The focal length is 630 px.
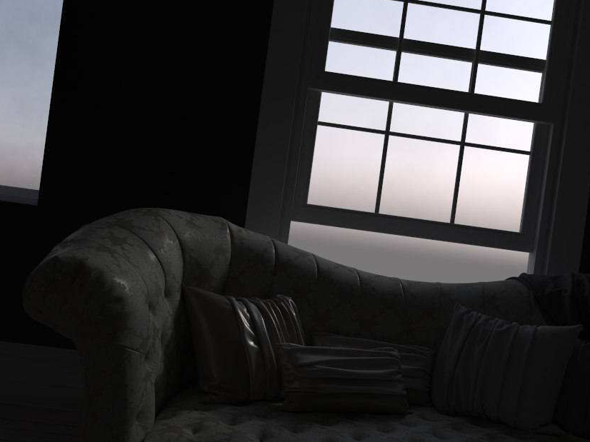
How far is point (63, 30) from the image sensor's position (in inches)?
139

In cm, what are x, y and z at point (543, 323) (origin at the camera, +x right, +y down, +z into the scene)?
(112, 46, 280)

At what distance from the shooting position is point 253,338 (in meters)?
2.41

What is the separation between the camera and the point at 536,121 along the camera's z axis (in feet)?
11.4

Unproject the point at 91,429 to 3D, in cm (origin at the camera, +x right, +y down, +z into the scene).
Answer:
(-59, 61, 183)

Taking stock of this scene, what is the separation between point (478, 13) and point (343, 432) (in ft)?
8.10

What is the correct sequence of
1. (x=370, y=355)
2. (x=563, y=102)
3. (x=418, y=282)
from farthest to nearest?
(x=563, y=102) > (x=418, y=282) > (x=370, y=355)

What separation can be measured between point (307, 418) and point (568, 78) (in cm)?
245

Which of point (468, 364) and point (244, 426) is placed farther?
point (468, 364)

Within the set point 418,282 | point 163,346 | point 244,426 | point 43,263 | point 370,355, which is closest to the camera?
point 43,263

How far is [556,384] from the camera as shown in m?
2.44

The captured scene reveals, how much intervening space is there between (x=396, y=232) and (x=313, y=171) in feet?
1.87

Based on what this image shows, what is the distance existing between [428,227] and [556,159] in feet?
2.64

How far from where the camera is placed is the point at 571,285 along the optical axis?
2.85 metres

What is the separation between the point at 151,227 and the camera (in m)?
2.40

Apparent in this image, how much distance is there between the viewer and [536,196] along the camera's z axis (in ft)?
11.5

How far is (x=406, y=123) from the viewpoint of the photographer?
11.6 feet

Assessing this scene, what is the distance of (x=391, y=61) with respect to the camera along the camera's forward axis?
348cm

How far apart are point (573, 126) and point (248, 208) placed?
1.82 meters

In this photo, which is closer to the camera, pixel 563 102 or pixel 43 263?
pixel 43 263

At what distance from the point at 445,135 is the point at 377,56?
0.57m

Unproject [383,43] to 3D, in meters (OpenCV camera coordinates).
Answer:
(0.48, -0.97, 3.48)
